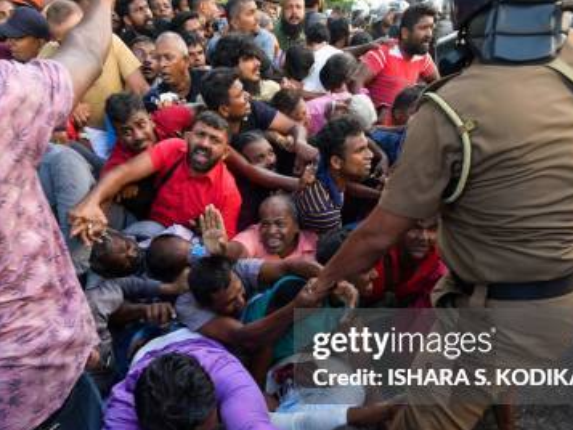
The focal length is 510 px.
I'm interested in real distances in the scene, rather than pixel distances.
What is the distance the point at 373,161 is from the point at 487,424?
1800 millimetres

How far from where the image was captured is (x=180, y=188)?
306cm

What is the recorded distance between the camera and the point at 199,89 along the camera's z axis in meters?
4.02

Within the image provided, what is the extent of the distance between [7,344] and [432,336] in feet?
5.20

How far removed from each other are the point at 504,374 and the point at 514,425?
2.87 ft

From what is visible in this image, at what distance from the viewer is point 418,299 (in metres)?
2.82

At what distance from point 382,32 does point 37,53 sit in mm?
7995

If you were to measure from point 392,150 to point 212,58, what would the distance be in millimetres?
2116

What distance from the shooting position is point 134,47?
16.3ft

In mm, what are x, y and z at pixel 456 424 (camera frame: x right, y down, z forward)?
(570, 719, 1819)

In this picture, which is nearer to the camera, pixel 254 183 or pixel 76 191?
pixel 76 191

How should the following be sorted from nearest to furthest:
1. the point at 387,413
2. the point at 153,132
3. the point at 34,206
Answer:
1. the point at 34,206
2. the point at 387,413
3. the point at 153,132

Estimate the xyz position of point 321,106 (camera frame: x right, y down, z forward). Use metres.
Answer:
(0.27, -0.91, 4.53)

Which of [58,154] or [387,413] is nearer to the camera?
[387,413]

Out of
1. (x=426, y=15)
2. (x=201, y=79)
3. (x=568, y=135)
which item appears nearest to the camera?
(x=568, y=135)

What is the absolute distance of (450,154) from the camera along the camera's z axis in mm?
1670

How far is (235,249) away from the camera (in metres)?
2.87

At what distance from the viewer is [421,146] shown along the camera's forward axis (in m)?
1.68

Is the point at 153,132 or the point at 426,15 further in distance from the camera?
the point at 426,15

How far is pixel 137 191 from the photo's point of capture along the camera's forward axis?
3.09 metres

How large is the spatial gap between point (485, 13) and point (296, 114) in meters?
2.44

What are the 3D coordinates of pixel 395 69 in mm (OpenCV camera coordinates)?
(998, -1368, 5193)

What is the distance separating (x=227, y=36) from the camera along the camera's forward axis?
16.0 ft
